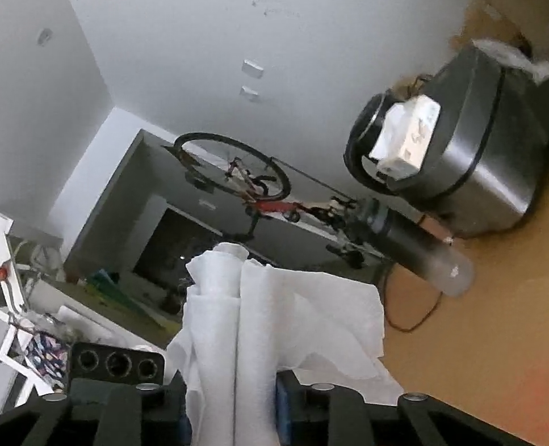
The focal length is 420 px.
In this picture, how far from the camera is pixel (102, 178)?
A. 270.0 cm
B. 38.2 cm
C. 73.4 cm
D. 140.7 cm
A
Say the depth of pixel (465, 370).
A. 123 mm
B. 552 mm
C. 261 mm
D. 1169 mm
B
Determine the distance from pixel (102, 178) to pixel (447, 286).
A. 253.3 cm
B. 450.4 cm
A
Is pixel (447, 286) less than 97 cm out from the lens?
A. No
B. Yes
B
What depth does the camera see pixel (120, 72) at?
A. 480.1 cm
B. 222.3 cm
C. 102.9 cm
B
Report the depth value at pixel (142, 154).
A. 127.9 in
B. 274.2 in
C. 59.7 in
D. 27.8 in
A
